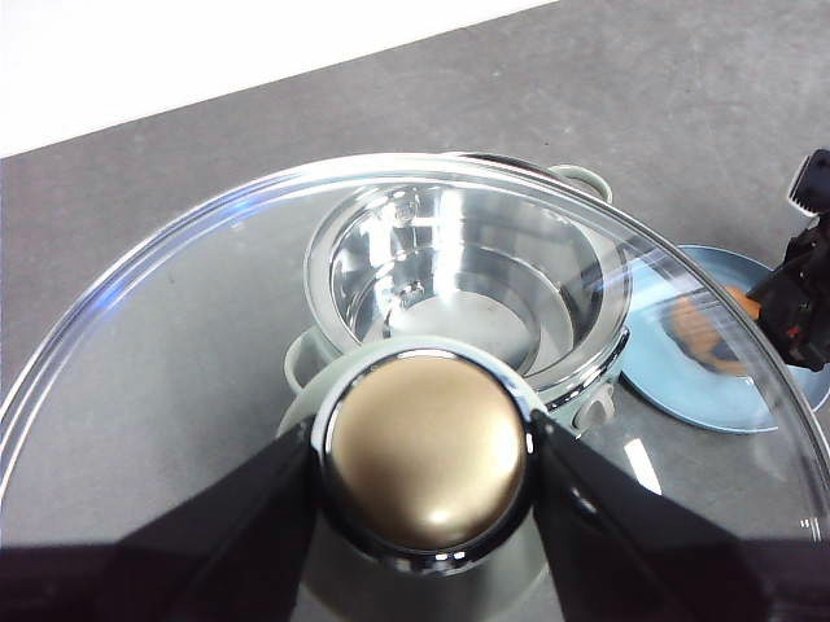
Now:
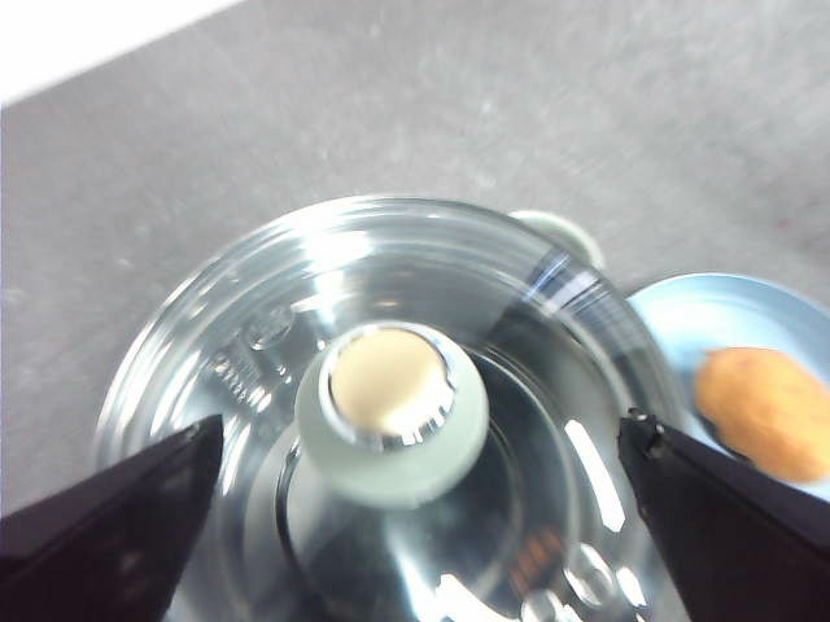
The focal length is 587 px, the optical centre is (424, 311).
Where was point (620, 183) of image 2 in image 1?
[657, 189]
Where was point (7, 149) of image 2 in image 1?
[239, 116]
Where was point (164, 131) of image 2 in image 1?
[342, 118]
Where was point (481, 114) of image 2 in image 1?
[563, 133]
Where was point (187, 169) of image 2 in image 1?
[354, 142]
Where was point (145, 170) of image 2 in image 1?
[327, 139]
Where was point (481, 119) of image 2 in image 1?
[563, 137]
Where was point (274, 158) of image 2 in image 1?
[412, 143]
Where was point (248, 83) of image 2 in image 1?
[403, 96]
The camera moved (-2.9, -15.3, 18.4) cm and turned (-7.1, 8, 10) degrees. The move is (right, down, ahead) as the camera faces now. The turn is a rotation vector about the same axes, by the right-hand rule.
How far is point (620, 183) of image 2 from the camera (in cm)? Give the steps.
Same point in image 1: (657, 189)
Lens distortion: small
Without the rotation = (657, 189) rotated by (7.1, -8, -10) degrees = (543, 86)
Disparity in y = 86 - 183 = -97 px
Pixels from centre = 86 - 311 = -225 px
Depth = (focal length * move down - pixels from centre * move ahead) / disparity = (587 * (-15.3) - (-225) * 18.4) / (-97) = (-8981.1 - (-4140)) / (-97) = -4841.1 / (-97) = 49.9 cm
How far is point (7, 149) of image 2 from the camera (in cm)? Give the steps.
Same point in image 1: (239, 116)
Lens distortion: small
Without the rotation = (239, 116) rotated by (7.1, -8, -10) degrees = (90, 64)
Disparity in y = 64 - 149 = -85 px
Pixels from centre = 64 - 311 = -247 px
Depth = (focal length * move down - pixels from centre * move ahead) / disparity = (587 * (-15.3) - (-247) * 18.4) / (-85) = (-8981.1 - (-4544.8)) / (-85) = -4436.3 / (-85) = 52.2 cm
